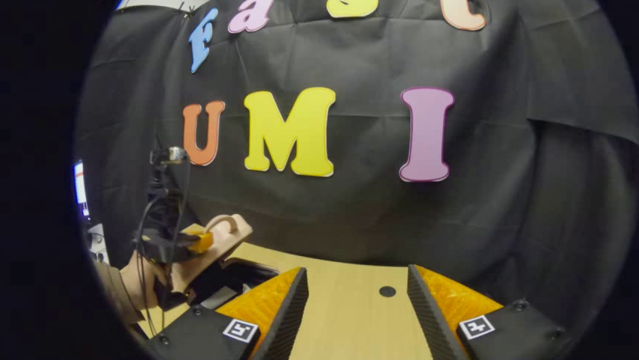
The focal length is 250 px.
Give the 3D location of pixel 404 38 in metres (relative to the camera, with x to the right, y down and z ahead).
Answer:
(0.260, -0.525, 0.601)

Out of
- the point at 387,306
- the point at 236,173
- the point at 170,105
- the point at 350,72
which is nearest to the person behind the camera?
the point at 387,306

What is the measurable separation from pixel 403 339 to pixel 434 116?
0.719 m

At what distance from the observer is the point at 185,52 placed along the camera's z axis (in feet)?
3.157

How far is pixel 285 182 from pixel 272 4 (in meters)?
0.845

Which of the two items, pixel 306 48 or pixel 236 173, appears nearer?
pixel 306 48

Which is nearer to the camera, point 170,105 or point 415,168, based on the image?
point 415,168

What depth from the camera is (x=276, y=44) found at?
2.441 ft

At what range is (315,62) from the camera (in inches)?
28.14

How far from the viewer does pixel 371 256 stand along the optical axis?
31.72 inches

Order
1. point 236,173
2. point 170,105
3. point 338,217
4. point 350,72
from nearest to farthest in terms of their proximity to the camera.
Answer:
point 350,72
point 338,217
point 236,173
point 170,105

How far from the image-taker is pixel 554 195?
49.2 cm

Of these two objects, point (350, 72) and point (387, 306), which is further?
point (350, 72)

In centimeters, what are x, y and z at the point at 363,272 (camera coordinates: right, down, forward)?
(14.4, 37.7, 76.9)

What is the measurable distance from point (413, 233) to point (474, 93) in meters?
0.564

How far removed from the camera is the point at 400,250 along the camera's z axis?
30.12 inches

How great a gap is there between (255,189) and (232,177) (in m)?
0.132

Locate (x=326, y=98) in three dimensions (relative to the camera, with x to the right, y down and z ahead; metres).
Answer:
(0.015, -0.296, 0.716)

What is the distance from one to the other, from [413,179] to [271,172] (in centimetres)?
49.1

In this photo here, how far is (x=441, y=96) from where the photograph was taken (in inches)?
23.04

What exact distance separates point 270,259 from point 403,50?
0.980 m

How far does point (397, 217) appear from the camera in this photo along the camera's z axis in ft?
2.397

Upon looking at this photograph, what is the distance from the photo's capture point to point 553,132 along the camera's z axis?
1.582ft
